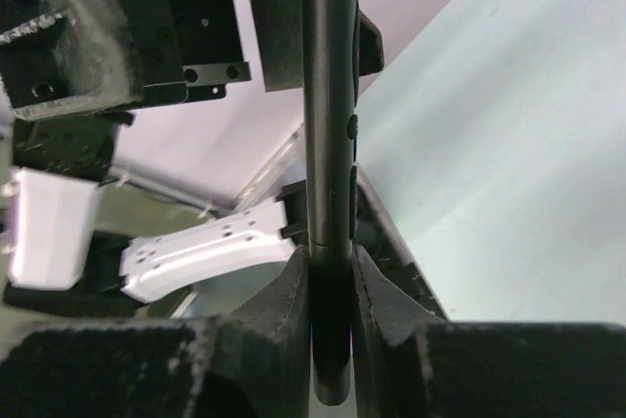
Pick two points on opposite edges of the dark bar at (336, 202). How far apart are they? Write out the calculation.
Physical size: about 1.3 cm
Endpoints: (308, 202), (352, 202)
Size in the image = 352 - 308 = 44 px
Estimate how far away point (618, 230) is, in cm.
32.9
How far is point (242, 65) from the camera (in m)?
0.178
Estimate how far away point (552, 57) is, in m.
0.423
